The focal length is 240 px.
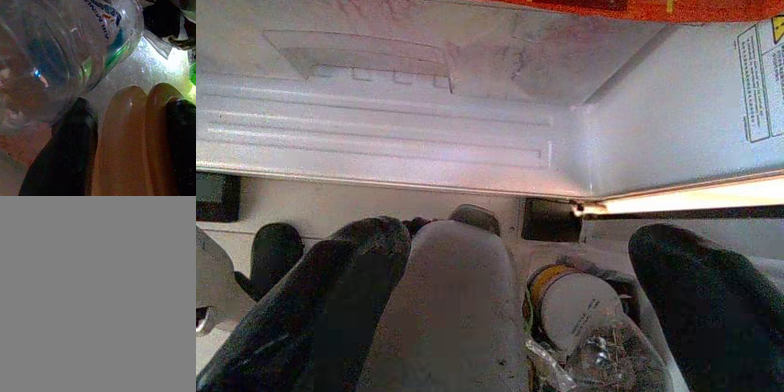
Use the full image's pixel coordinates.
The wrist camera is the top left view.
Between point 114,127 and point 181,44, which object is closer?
point 114,127

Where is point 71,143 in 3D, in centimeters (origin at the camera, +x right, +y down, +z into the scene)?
(-0.8, 1.4, 7.5)

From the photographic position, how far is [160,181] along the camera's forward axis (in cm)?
7.1

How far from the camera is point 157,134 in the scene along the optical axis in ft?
0.27

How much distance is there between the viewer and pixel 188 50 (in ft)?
1.22

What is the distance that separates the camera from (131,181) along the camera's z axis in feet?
0.24

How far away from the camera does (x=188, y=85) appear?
364 mm

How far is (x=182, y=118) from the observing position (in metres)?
0.09

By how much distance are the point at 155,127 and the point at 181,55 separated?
30.7 centimetres

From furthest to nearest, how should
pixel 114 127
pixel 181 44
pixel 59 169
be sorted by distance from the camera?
1. pixel 181 44
2. pixel 114 127
3. pixel 59 169

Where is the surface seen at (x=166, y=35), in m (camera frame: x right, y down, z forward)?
(0.075, -0.068, 0.258)

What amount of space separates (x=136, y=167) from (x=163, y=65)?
251mm

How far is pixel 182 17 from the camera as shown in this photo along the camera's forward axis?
257mm

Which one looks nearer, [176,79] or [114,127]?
[114,127]

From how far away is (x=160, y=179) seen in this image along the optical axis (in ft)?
0.23

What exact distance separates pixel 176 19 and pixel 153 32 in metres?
0.03
